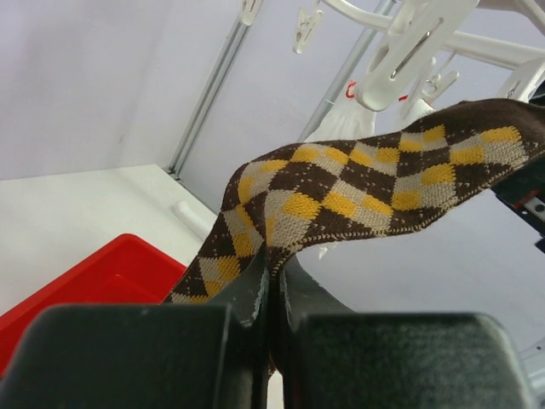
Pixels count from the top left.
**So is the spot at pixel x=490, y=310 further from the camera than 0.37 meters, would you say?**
Yep.

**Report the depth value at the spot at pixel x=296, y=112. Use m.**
0.807 meters.

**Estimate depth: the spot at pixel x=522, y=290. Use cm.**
66.8 centimeters.

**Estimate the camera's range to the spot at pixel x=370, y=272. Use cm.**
79.9 centimeters.

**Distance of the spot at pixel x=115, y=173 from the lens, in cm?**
76.7 centimeters.

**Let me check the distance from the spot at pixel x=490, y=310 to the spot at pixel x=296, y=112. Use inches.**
24.1 inches.

